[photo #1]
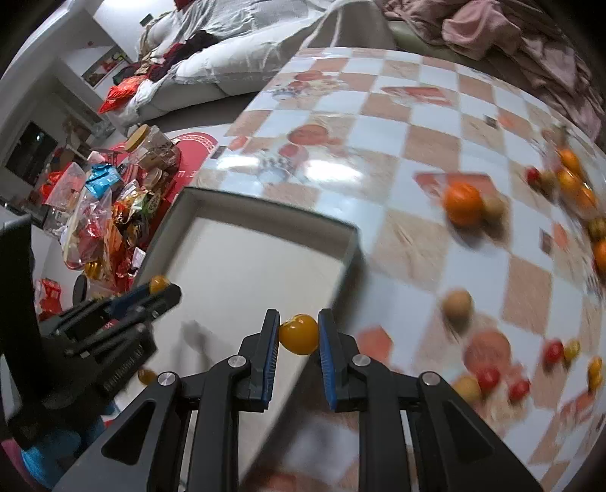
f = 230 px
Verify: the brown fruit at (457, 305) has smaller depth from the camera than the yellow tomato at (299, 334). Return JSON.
{"result": false}
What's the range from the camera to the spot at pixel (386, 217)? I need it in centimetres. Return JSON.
{"result_cm": 19.7}
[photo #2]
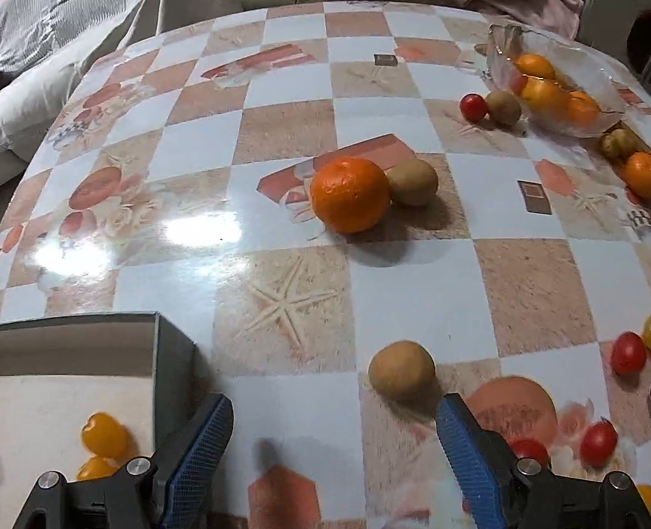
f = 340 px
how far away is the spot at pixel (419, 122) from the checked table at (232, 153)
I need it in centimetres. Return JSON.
{"result_cm": 12.6}
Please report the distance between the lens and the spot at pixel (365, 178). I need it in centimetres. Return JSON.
{"result_cm": 15.0}
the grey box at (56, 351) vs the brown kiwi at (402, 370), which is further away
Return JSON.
{"result": "grey box"}
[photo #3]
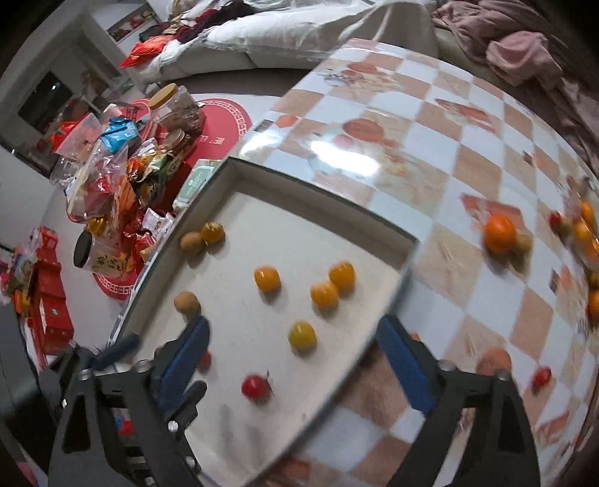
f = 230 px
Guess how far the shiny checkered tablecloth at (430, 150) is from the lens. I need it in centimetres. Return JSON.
{"result_cm": 21.3}
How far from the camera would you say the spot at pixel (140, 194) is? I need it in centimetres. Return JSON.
{"result_cm": 50.8}
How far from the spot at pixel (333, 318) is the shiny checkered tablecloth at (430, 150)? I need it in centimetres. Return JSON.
{"result_cm": 21.7}
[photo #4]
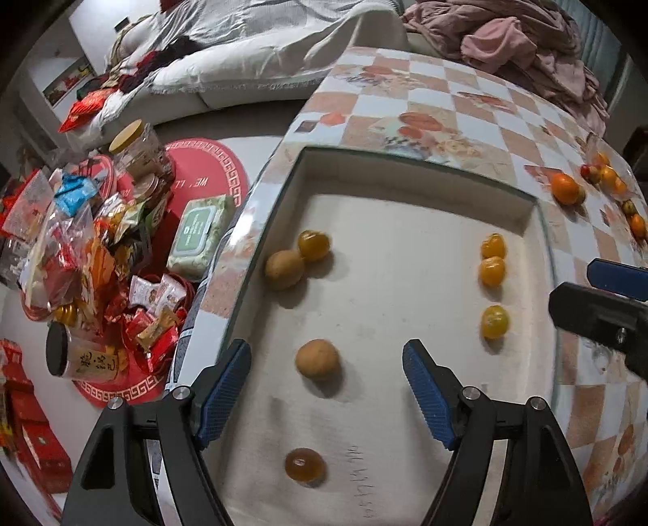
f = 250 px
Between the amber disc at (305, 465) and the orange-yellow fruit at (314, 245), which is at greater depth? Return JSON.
{"result": "orange-yellow fruit"}
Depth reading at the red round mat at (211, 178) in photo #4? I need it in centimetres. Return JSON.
{"result_cm": 50.7}
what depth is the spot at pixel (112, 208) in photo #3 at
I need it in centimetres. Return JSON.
{"result_cm": 49.5}
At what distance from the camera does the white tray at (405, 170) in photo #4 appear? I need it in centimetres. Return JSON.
{"result_cm": 18.1}
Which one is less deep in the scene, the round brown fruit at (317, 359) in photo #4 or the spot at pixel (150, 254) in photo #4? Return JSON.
{"result": "round brown fruit at (317, 359) in photo #4"}
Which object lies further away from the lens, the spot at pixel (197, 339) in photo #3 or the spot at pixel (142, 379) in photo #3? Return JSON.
{"result": "spot at pixel (197, 339) in photo #3"}
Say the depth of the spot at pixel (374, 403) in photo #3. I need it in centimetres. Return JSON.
{"result_cm": 16.1}
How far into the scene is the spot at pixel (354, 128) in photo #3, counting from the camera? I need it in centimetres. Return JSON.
{"result_cm": 24.5}
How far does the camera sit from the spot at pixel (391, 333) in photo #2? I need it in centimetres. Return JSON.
{"result_cm": 14.6}
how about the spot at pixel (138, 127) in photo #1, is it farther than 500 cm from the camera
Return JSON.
{"result": false}
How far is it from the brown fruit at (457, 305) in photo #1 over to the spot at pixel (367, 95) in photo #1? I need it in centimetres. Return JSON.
{"result_cm": 28.9}
